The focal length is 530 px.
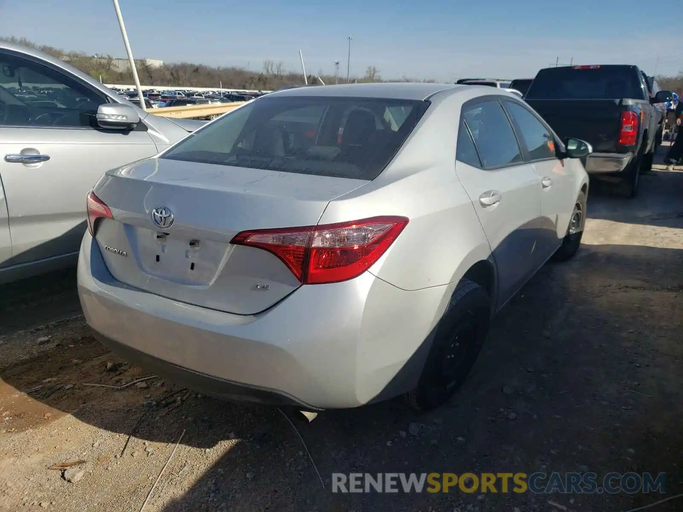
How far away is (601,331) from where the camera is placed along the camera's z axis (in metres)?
3.70

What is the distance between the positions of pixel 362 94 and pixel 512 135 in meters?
1.09

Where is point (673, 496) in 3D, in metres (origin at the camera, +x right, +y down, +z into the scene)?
(1.41, 1.02, 2.25)

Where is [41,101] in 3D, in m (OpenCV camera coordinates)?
(-2.15, -1.11, 3.81)

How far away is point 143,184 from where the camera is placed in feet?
7.53

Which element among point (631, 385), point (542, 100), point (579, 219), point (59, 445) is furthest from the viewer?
point (542, 100)

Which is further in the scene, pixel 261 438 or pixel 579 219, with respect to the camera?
pixel 579 219

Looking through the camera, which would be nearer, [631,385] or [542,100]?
[631,385]

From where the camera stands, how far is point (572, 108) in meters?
7.24

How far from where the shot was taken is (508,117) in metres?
3.48

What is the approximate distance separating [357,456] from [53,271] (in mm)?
2641

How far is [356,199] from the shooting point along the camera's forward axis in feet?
6.67

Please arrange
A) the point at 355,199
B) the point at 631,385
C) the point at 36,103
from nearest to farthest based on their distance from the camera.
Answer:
the point at 355,199, the point at 631,385, the point at 36,103

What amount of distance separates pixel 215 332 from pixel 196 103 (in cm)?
2712

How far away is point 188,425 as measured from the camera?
2.67m

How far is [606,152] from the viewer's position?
720cm

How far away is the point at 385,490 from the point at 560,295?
8.73 feet

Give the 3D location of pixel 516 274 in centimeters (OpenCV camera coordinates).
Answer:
(109, 12, 332)

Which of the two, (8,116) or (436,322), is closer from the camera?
(436,322)

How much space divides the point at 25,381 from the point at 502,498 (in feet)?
8.59

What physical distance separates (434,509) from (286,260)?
1.21 metres

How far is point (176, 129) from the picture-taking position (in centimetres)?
446

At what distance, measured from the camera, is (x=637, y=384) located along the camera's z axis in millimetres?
3061
